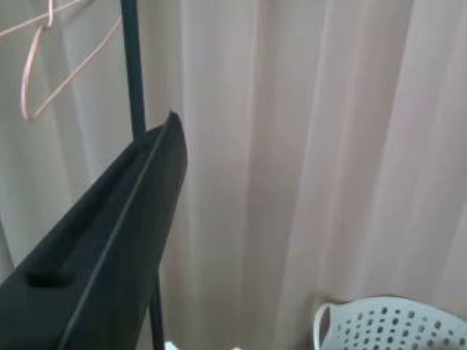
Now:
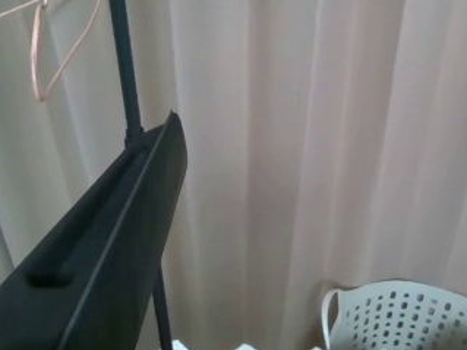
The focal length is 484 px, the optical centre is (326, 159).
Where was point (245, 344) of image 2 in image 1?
[236, 349]
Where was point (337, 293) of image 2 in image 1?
[329, 307]
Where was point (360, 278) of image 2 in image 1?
[353, 292]
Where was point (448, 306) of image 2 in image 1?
[438, 325]
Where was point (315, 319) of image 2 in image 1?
[307, 331]
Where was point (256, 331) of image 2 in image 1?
[249, 336]
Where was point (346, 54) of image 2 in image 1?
[349, 77]
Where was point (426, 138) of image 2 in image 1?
[424, 161]
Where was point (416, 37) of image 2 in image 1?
[418, 64]
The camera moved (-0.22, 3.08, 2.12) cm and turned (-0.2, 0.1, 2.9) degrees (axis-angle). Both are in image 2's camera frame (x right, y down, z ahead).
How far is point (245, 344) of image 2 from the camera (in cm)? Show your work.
Same point in image 1: (236, 349)
Lens distortion: small
Corrected for the turn = (236, 349) rotated by (0.2, -0.1, -2.9) degrees = (245, 351)
Parallax in y = 351 − 344 = 7 px, too small to triangulate
Estimated depth ≈ 135.2 cm
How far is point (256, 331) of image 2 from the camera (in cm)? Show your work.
Same point in image 1: (249, 336)
Lens distortion: small
Corrected for the turn = (249, 336) rotated by (0.2, -0.1, -2.9) degrees = (257, 338)
Parallax in y = 338 − 331 = 7 px, too small to triangulate
Estimated depth ≈ 130.5 cm
